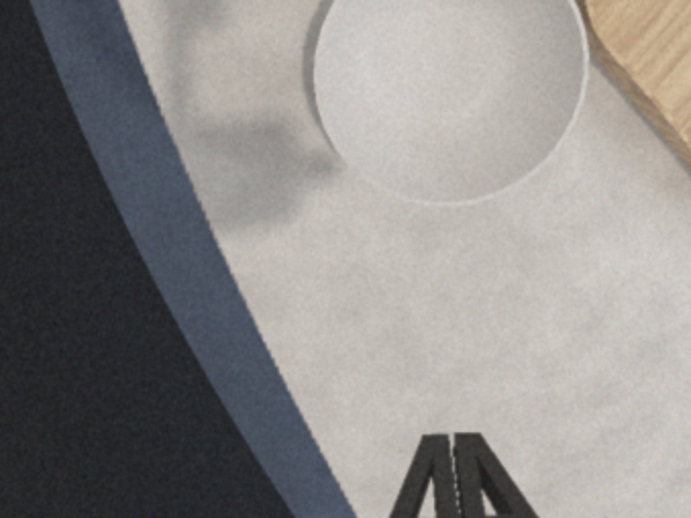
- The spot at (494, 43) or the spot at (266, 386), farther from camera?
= spot at (266, 386)
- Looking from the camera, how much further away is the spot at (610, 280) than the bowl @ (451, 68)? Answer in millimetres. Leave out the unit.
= 91
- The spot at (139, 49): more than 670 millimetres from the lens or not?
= No
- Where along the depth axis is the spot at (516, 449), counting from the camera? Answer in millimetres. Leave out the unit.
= 509
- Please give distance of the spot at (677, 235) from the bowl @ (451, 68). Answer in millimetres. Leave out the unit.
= 227
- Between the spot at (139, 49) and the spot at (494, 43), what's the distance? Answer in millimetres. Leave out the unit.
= 204
